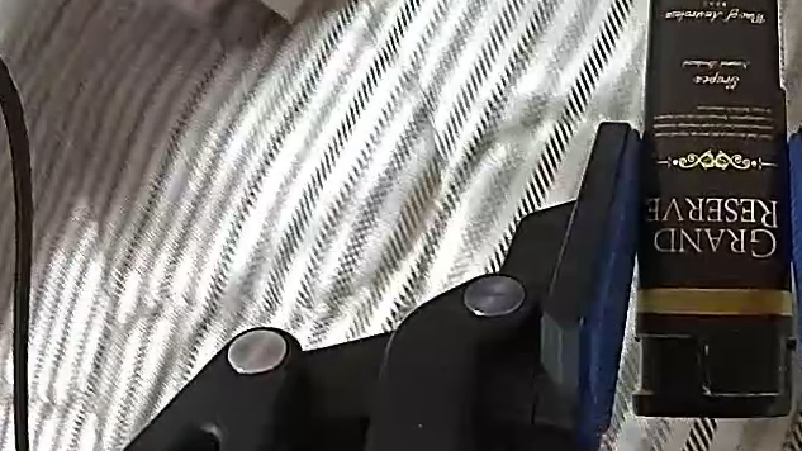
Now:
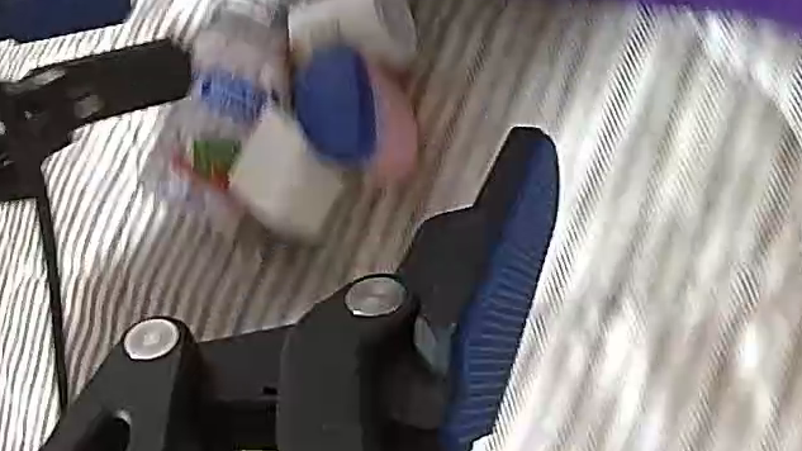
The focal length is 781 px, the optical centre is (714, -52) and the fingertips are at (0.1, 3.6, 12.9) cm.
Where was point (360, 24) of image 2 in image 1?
out of view
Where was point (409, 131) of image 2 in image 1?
out of view
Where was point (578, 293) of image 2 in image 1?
[617, 84]
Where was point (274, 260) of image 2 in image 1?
[234, 53]
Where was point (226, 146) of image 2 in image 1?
out of view
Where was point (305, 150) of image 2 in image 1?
out of view
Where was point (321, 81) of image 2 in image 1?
out of view
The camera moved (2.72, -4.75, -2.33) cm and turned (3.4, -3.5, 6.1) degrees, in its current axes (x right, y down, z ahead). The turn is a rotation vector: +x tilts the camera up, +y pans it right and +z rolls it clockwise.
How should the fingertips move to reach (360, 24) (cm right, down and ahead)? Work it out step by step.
Match in image 1: out of view, so can't triangulate
Depth by eye: about 20.8 cm
Right of the camera: about -10.2 cm
Down from the camera: about 2.2 cm
Offset = (right, down, depth) - fingertips = (-10.2, 2.2, 20.8) - (0.1, 3.6, 12.9) = (-10.3, -1.4, 7.9) cm
If I closed now, would that point be between the fingertips? no
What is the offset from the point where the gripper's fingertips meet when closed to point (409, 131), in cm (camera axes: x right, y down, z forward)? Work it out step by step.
Match in image 1: out of view, so can't triangulate
Depth by eye: about 20.8 cm
Right of the camera: about -8.8 cm
Down from the camera: about 5.3 cm
Offset = (right, down, depth) - fingertips = (-8.8, 5.3, 20.8) - (0.1, 3.6, 12.9) = (-8.9, 1.7, 7.9) cm
If I closed now, would that point be between the fingertips? no
